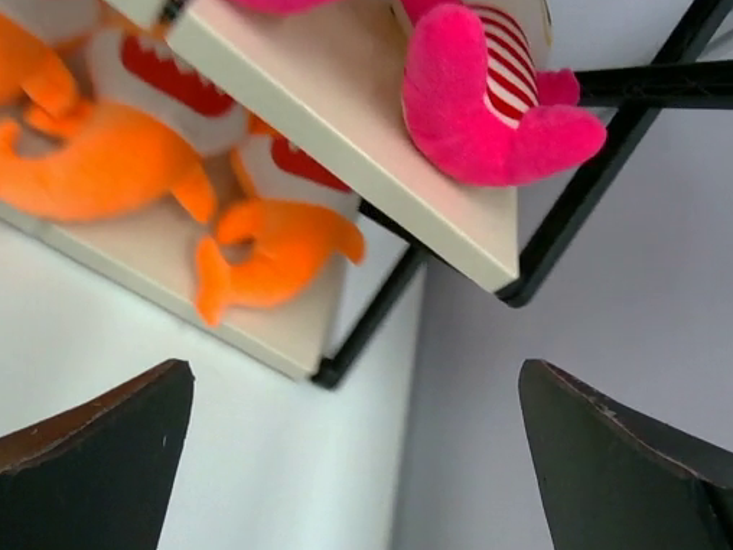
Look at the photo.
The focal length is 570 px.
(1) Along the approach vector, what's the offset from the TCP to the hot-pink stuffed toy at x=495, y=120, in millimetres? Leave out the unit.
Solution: 172
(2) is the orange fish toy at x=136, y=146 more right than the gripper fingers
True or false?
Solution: False.
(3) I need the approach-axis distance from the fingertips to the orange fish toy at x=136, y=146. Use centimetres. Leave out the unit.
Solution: 23.2
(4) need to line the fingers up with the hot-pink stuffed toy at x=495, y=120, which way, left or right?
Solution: right
